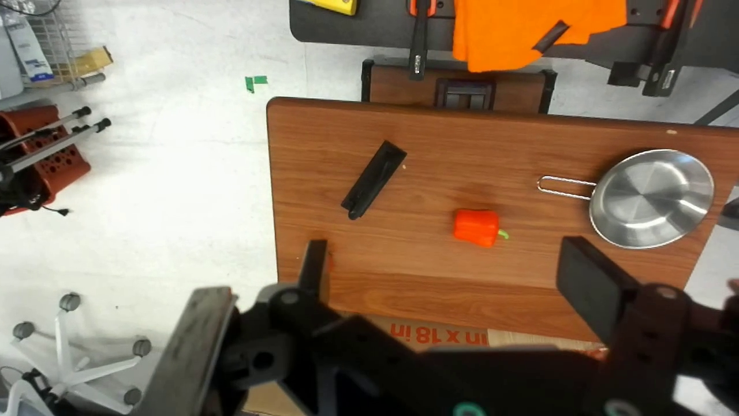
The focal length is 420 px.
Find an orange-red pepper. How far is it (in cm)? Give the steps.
Pixel: (478, 230)
Edge pixels: (454, 227), (500, 229)
Size in the image = sqrt((500 - 454)^2 + (229 - 227)^2) = 46 px
Real size: about 5.9 cm
Distance = focal length * real size / size in the image = 420 * 5.9 / 46 = 53.9 cm
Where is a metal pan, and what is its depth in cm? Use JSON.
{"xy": [650, 198], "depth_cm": 53.6}
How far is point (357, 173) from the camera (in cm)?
58.4
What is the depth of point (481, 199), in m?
0.578
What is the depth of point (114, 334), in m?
1.961
